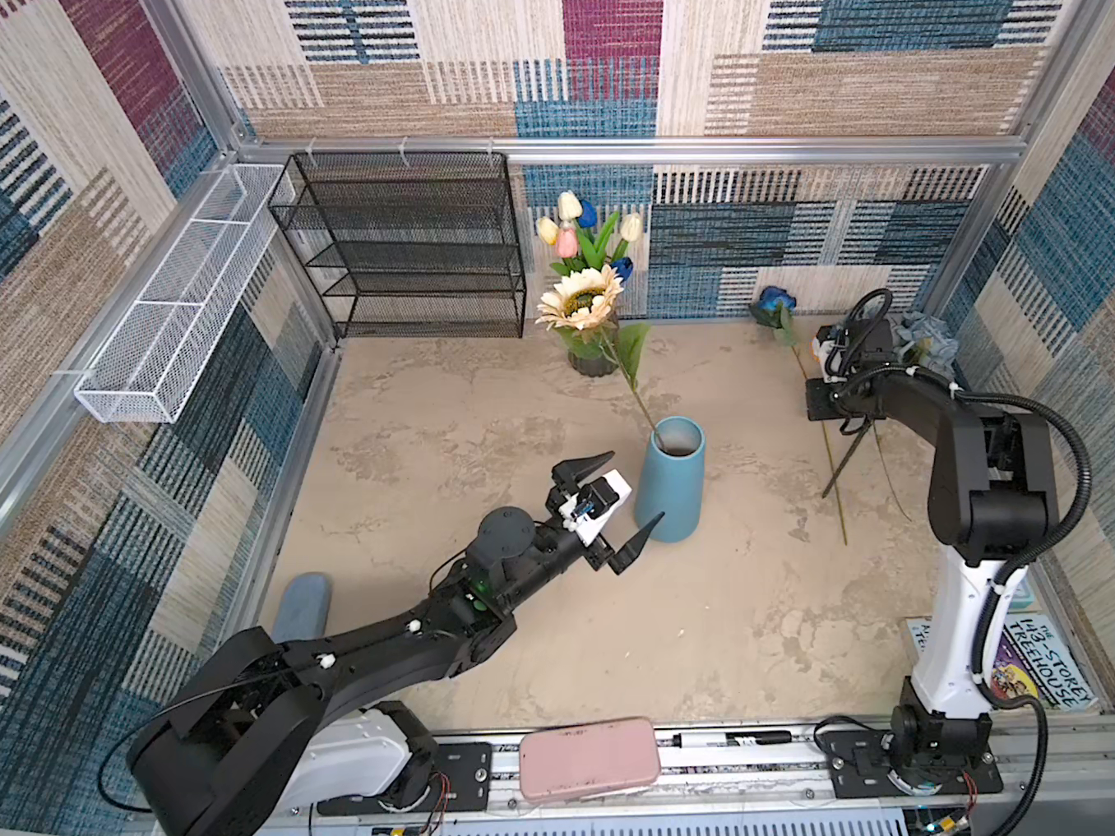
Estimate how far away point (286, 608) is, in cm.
85.4
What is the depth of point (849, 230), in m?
1.15
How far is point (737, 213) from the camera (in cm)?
110.3
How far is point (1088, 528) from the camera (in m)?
0.88
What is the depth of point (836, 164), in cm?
104.3
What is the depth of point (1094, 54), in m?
0.85
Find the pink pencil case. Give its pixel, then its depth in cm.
(558, 763), 73.7 cm
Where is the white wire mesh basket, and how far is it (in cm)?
(200, 280), 101.8 cm
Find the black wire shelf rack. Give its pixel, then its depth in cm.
(392, 244), 113.0 cm
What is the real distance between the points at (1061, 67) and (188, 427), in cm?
131.3
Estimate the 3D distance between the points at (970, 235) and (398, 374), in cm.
106.7
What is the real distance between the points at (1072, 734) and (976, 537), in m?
0.44
